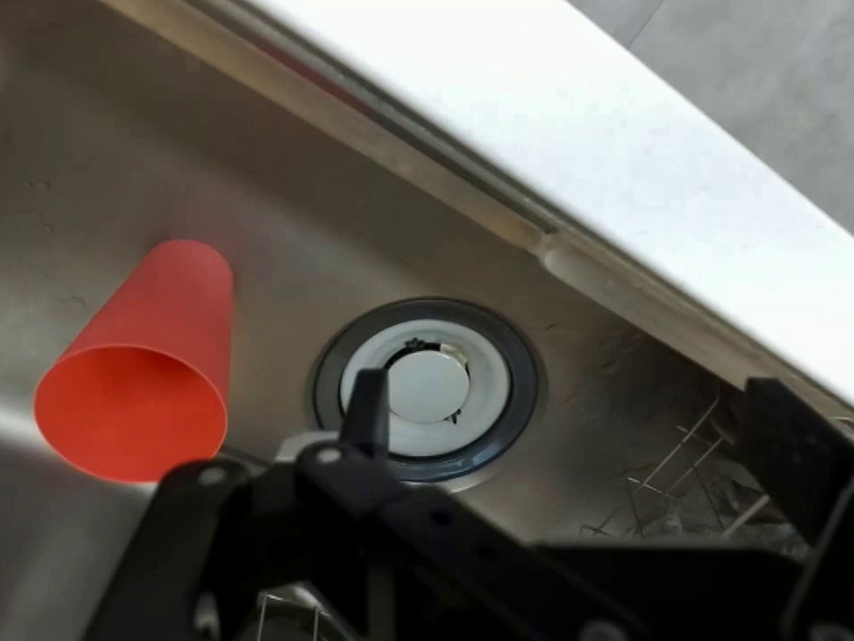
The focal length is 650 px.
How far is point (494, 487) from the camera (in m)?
0.61
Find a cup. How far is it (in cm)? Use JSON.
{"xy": [185, 303], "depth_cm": 36.3}
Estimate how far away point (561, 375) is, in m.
0.54
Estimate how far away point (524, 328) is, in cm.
51.5
